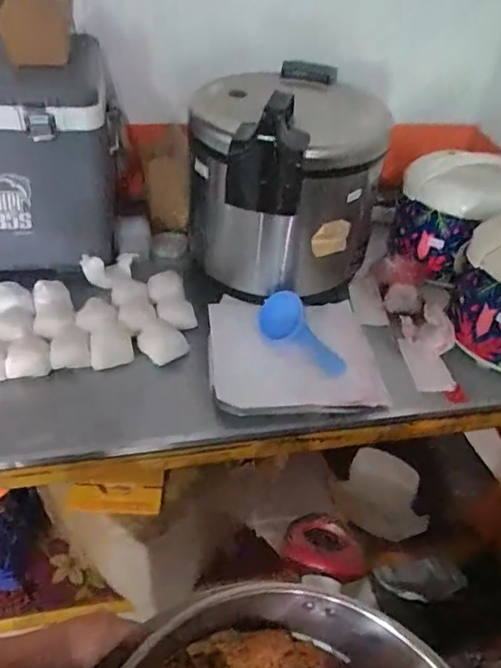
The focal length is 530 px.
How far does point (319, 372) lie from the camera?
91.1cm

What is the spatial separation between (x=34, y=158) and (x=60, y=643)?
0.787m

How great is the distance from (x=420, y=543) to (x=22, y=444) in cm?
107.1

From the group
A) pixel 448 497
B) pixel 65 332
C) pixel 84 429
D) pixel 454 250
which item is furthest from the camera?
pixel 448 497

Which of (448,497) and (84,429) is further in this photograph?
(448,497)

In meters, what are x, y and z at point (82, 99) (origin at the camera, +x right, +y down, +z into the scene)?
(-0.288, -0.402, 0.916)

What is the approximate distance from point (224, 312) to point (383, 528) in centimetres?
81.3

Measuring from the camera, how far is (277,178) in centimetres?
88.7

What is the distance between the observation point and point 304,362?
925 millimetres

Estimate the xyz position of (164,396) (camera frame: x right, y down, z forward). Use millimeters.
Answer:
(-144, 105, 894)

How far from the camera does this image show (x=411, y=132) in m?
1.436

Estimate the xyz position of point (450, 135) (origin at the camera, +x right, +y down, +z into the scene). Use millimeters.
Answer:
(556, -553, 1487)

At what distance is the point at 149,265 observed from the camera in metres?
1.182

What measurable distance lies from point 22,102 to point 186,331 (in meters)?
0.479

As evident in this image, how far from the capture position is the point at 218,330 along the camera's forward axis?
3.192ft

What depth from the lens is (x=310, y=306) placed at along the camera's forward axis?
1.075 meters

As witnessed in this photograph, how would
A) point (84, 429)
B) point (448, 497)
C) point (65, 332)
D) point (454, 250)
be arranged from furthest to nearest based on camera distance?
1. point (448, 497)
2. point (454, 250)
3. point (65, 332)
4. point (84, 429)

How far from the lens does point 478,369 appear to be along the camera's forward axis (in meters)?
0.985

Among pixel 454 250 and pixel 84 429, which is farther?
pixel 454 250

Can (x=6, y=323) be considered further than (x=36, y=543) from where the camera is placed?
No

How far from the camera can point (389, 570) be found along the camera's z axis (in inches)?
55.40

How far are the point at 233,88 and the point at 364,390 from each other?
60.5 centimetres

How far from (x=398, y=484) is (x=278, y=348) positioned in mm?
705
